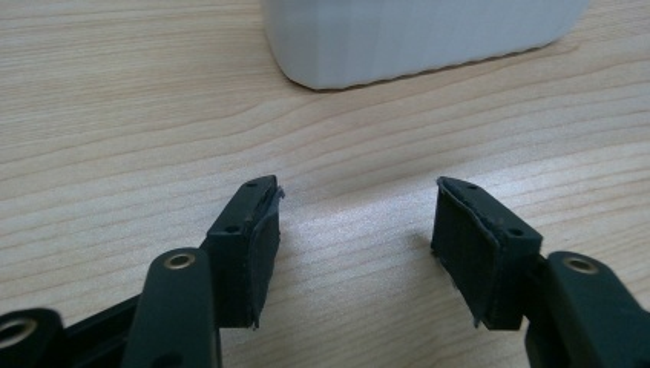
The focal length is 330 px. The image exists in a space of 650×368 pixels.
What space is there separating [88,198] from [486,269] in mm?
125

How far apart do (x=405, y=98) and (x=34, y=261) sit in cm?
14.3

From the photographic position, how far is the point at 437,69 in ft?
0.49

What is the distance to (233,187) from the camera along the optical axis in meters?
0.12

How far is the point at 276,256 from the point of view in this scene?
0.10 metres

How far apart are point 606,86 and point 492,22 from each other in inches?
2.55

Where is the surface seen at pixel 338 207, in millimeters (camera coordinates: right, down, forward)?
(4, 8, 114)

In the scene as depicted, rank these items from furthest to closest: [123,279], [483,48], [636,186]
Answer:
[483,48] > [636,186] > [123,279]

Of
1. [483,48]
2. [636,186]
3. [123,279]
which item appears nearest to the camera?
[123,279]

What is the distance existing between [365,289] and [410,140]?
0.06 metres

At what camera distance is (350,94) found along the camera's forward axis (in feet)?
0.47

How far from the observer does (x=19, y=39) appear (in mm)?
157

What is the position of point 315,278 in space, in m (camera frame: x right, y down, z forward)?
(-0.003, 0.029, 0.102)

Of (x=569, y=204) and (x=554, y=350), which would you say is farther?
(x=569, y=204)

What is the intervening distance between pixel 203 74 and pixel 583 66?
17.4cm

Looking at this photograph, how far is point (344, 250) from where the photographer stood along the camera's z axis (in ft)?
0.35

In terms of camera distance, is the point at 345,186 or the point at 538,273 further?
the point at 345,186

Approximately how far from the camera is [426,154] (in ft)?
0.42

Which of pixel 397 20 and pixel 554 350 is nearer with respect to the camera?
pixel 554 350

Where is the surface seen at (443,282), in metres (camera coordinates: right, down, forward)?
(0.036, 0.030, 0.102)

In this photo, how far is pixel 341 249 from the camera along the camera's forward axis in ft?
0.35

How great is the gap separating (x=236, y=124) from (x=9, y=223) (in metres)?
0.08

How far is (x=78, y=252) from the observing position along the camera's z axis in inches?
4.11
